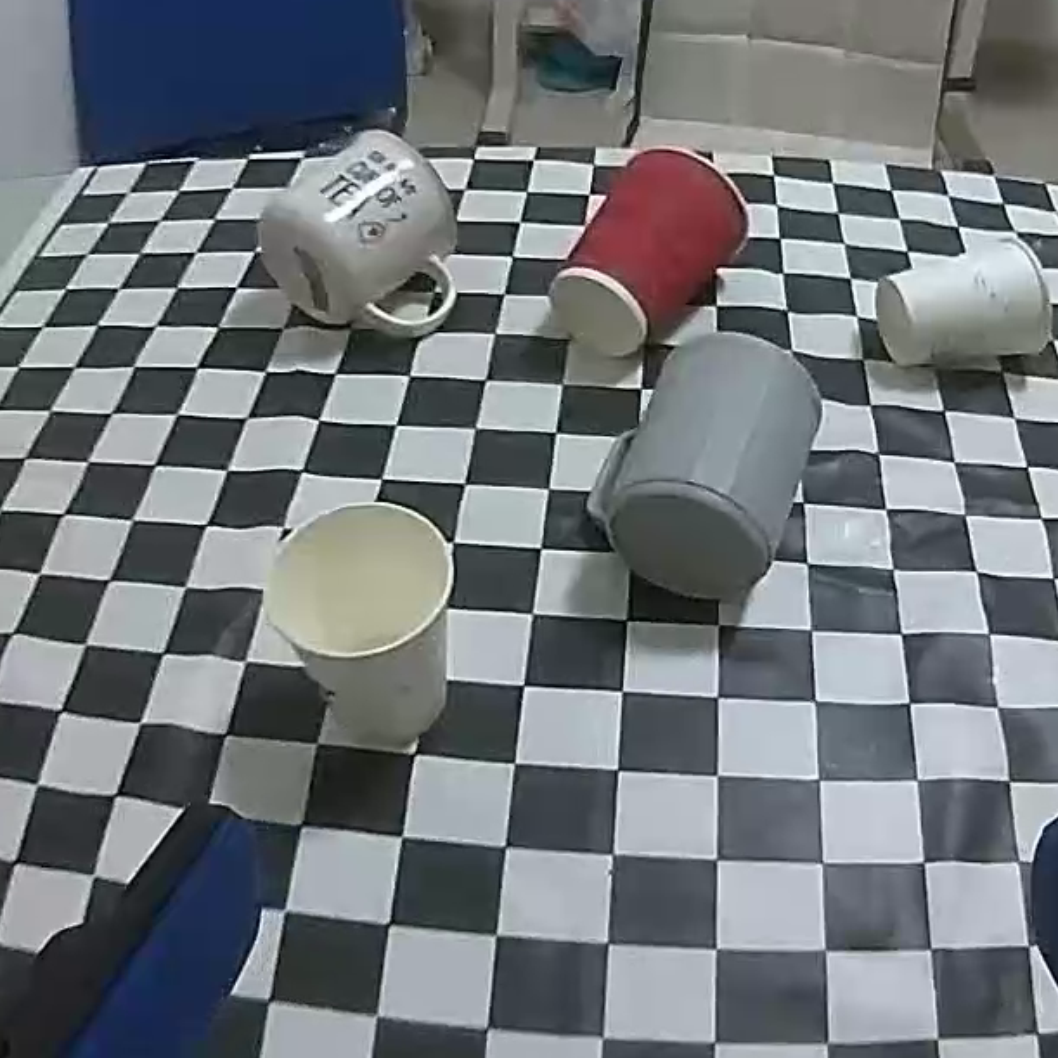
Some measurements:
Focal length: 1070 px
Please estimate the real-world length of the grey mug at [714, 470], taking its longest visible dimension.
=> Roughly 4.8 in.
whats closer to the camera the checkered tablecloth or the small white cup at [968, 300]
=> The checkered tablecloth.
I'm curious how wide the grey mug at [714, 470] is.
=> Roughly 3.1 in.
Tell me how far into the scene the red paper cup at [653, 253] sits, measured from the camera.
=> Roughly 22.2 in.
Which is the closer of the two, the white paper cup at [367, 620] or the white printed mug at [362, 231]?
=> The white paper cup.
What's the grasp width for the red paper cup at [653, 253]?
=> Roughly 3.1 in.
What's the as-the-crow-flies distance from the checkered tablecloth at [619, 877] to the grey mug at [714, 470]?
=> Roughly 6.7 in.
